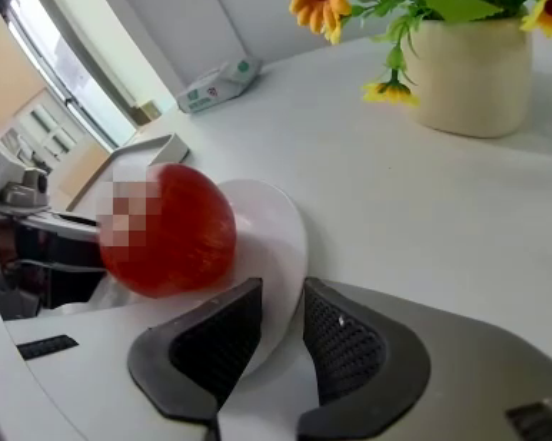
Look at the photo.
Which is the more faraway one, the spot at pixel (283, 228) or the spot at pixel (292, 194)?

the spot at pixel (292, 194)

how far the spot at pixel (428, 16) from the spot at pixel (292, 194)
Roughly is fine.

6in

Which is farther out, the spot at pixel (428, 16) or the spot at pixel (90, 272)?

the spot at pixel (90, 272)

Which is nearer to us in this shot, the spot at pixel (329, 179) or the spot at pixel (396, 168)?

the spot at pixel (396, 168)

Report the depth value at the spot at pixel (178, 239). Roughly is fine.

4in

